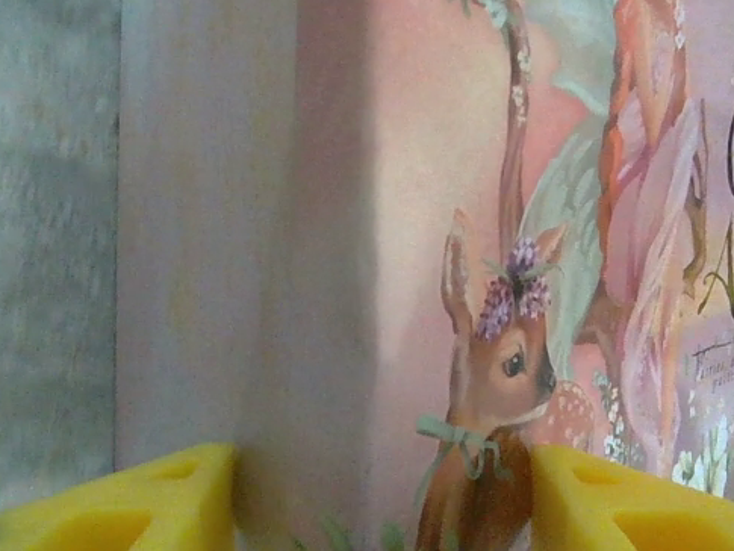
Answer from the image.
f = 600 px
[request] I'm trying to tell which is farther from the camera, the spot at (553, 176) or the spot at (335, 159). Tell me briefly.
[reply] I think the spot at (553, 176).
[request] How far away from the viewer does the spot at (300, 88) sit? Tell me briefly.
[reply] Approximately 74 millimeters.
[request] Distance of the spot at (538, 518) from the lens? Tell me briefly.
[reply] Its depth is about 87 millimeters.
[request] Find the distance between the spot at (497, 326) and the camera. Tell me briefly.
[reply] I'd say 86 millimeters.
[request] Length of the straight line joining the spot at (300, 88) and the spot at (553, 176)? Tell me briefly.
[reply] Around 44 millimeters, point to point.
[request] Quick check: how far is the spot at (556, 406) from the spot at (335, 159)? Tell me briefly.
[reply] ~55 millimeters
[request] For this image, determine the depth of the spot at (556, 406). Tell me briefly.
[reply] Depth: 96 millimeters.
